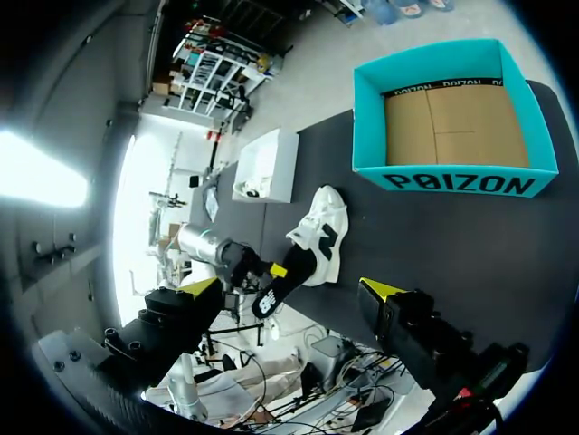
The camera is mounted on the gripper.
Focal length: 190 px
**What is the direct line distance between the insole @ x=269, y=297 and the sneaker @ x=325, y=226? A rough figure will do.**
approx. 24 cm

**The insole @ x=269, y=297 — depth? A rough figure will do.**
approx. 43 cm

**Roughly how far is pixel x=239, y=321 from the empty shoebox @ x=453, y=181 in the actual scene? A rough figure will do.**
approx. 241 cm

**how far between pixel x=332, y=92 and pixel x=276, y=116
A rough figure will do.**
approx. 111 cm

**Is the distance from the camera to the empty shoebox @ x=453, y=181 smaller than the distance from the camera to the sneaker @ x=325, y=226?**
yes

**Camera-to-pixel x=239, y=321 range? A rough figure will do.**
approx. 201 cm

